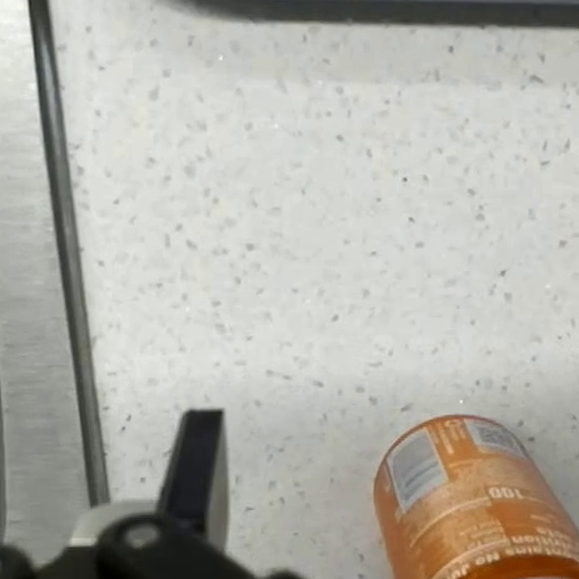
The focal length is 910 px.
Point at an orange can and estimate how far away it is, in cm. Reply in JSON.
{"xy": [489, 555], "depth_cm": 23.1}
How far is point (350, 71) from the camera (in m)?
0.278
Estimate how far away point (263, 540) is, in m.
0.324
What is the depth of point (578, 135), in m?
0.287
